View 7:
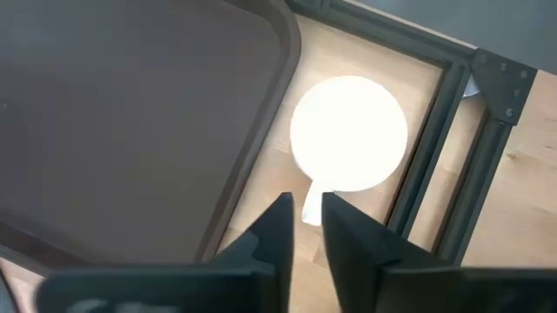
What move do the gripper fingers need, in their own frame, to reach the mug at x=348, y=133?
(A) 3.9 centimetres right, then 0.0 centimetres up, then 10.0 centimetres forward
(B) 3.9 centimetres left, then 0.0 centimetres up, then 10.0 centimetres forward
A
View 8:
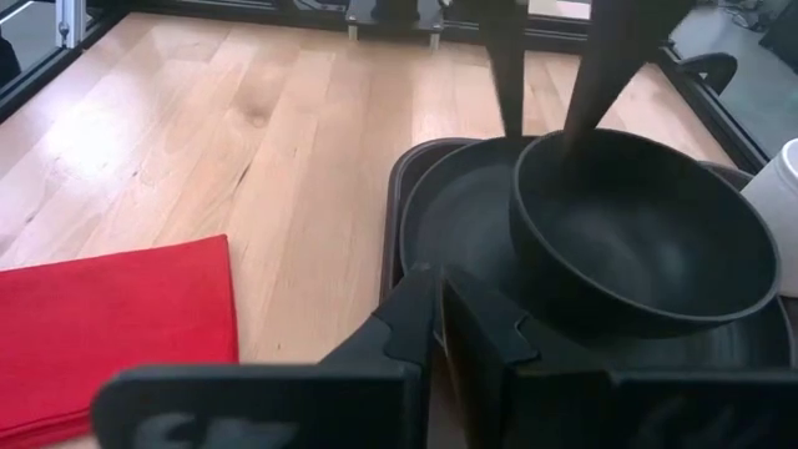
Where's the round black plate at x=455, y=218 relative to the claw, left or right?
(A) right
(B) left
A
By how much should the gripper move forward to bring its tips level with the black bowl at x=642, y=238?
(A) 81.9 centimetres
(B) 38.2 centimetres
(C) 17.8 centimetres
C
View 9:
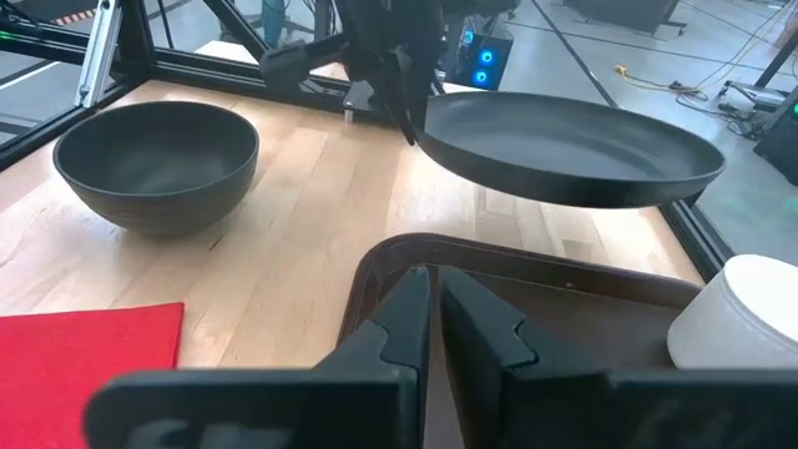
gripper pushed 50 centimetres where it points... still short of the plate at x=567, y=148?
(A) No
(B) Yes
A
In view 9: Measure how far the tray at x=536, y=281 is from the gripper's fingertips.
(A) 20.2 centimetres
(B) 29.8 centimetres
B
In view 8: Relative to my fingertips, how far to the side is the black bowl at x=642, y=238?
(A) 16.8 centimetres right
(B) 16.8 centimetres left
A
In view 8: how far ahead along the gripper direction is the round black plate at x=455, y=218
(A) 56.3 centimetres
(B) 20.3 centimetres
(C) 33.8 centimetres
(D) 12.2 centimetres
B
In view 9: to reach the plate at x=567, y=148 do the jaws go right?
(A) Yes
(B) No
A
